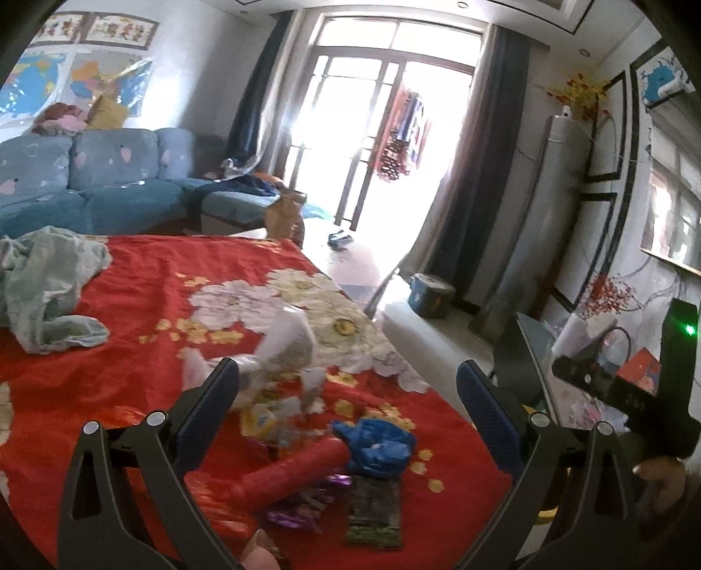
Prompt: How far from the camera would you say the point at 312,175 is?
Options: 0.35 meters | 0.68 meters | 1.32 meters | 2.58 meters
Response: 2.58 meters

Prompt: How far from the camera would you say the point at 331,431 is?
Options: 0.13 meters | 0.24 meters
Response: 0.24 meters

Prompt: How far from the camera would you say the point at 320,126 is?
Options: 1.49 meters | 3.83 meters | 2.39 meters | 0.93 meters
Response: 2.39 meters

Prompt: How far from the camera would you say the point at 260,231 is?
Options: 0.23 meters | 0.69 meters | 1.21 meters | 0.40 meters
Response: 1.21 meters

